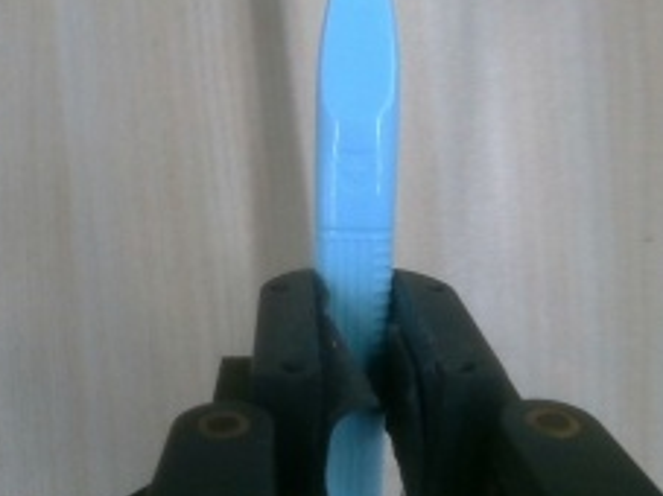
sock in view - 0
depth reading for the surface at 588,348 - 15 cm
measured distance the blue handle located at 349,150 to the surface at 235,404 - 4 cm
